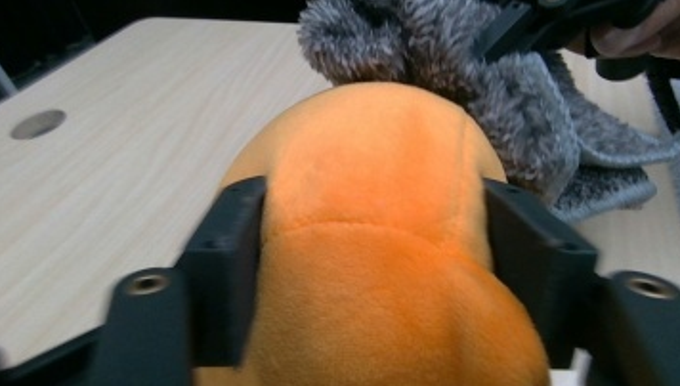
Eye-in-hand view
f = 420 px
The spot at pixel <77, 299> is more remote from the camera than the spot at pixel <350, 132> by 5.9 inches.
